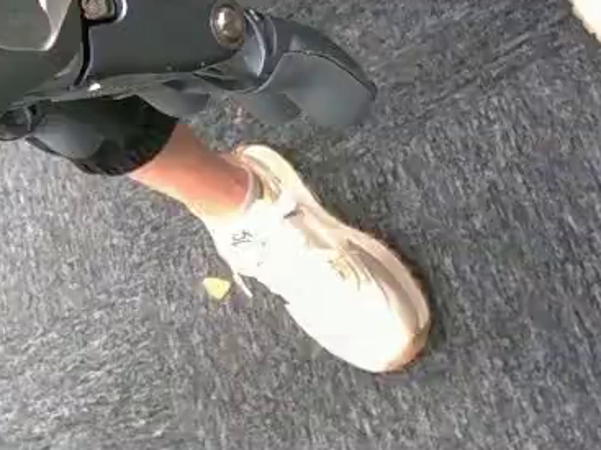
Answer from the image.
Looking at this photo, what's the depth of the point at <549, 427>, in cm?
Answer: 54.5 cm
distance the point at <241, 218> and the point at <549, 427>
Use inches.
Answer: 11.1 in
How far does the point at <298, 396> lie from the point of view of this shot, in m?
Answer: 0.651 m
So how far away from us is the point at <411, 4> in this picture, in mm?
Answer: 640 mm
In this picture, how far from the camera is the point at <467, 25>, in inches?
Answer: 24.1 in
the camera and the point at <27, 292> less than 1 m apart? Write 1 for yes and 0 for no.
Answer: 1
